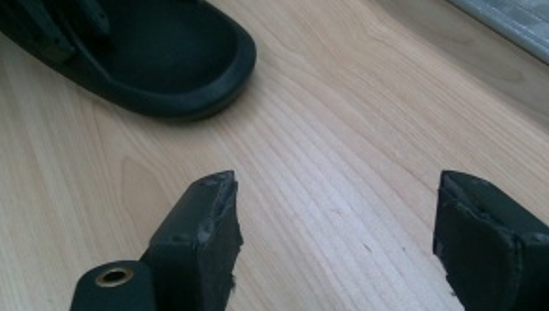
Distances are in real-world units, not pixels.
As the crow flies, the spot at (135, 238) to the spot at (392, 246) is 5.2 inches.
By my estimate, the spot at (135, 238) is 8.6 inches from the camera.
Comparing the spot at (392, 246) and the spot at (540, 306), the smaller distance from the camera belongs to the spot at (540, 306).
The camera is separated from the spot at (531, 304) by 2.7 inches.
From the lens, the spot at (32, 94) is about 11.7 inches away.
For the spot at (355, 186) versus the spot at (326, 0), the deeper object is the spot at (326, 0).
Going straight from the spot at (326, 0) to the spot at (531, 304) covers 10.9 inches.
